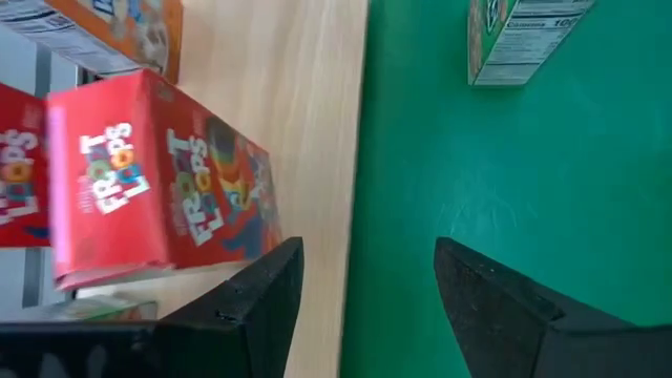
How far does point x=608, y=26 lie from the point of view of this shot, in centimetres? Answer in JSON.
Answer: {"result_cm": 24.9}
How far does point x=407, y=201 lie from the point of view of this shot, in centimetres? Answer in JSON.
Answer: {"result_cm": 25.9}
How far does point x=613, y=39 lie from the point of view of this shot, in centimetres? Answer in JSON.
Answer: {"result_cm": 24.8}
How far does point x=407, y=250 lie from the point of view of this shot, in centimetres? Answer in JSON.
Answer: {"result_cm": 25.5}
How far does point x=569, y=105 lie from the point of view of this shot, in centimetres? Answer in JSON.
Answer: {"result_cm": 24.7}
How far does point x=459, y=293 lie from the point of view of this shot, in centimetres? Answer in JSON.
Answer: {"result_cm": 8.8}
